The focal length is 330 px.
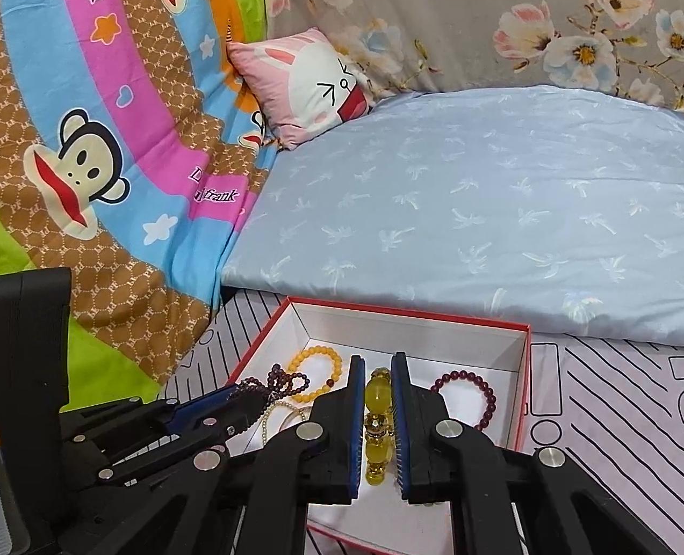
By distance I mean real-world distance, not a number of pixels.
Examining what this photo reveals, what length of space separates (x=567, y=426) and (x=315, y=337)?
26.4cm

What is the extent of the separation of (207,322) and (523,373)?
0.406 metres

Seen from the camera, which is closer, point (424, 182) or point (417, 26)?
point (424, 182)

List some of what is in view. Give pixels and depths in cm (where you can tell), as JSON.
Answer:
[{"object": "box", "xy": [408, 313], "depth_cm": 27.2}, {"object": "yellow bracelet", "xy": [377, 391]}]

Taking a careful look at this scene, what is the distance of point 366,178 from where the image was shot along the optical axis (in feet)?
1.804

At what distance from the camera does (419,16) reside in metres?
0.698

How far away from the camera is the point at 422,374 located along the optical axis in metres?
0.290

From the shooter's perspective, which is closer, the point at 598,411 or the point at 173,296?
the point at 598,411

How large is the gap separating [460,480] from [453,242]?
33.6 cm

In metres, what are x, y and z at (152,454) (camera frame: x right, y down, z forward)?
(-0.078, 0.069, 0.104)

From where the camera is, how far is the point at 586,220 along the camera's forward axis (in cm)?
32.9

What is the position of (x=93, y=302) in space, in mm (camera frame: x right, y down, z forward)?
(-346, 32, 366)

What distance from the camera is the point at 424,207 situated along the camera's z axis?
43.6cm

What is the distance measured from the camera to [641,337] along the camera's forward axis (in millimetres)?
214

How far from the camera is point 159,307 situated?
442 mm

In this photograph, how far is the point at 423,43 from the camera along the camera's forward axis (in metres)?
0.764

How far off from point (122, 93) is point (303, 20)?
68.1cm

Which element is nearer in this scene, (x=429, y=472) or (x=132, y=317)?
(x=429, y=472)
